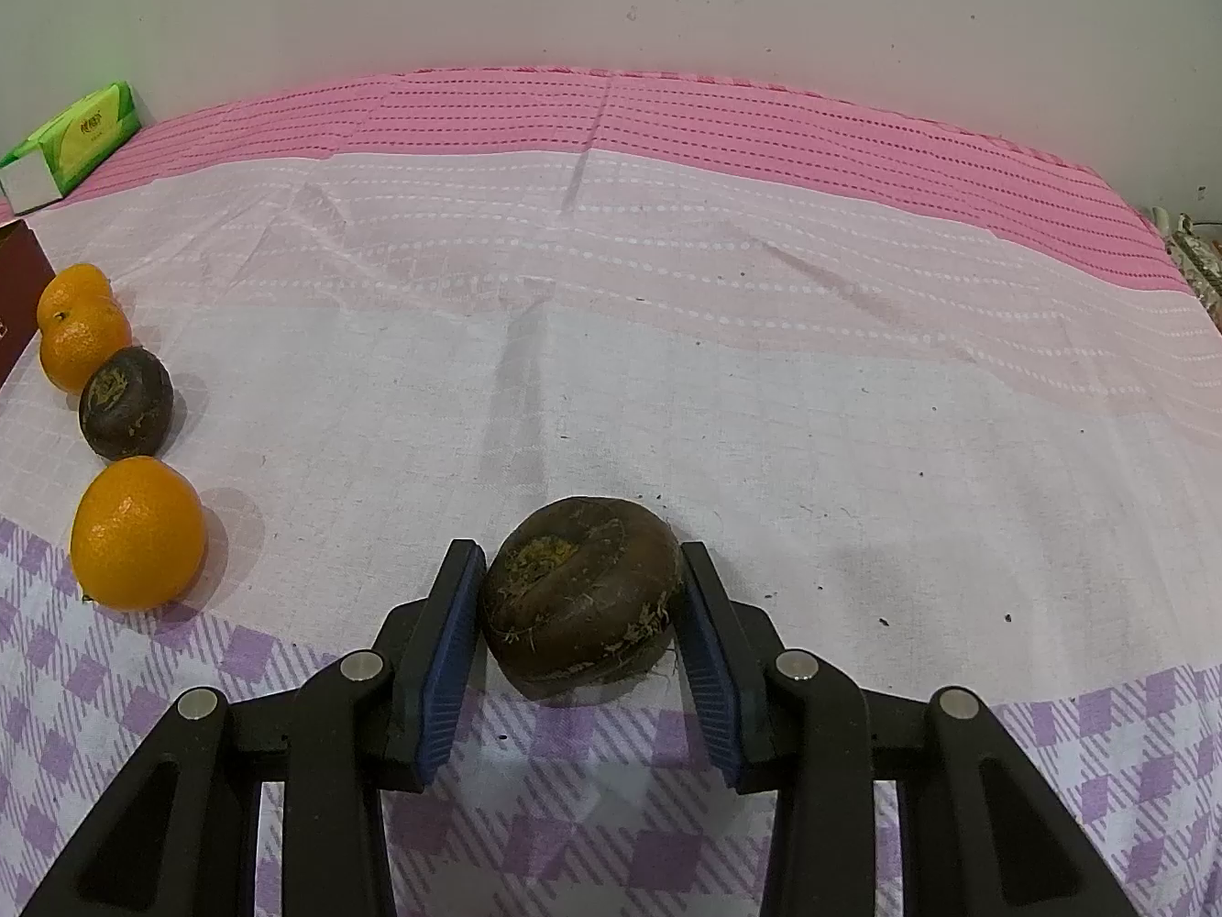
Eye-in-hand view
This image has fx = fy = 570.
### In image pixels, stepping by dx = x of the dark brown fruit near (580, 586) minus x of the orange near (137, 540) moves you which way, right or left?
right

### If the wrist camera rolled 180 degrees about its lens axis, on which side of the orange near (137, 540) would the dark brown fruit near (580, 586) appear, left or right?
left

